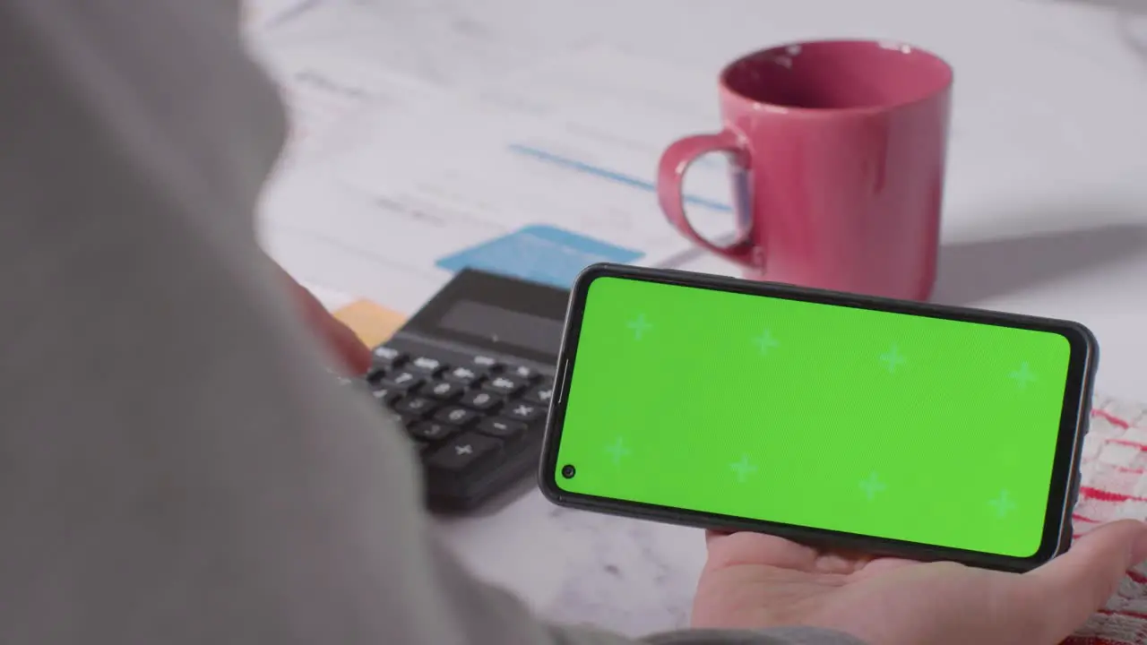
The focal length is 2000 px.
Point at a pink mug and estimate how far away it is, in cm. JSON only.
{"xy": [830, 167], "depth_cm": 71.8}
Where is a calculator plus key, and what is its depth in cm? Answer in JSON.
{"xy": [463, 452], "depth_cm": 67.2}
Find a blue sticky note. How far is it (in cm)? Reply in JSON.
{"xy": [539, 255], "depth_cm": 82.0}
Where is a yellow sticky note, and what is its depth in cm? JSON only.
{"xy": [371, 321], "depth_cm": 77.7}
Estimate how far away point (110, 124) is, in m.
0.400
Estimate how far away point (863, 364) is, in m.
0.636
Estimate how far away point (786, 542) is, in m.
0.638
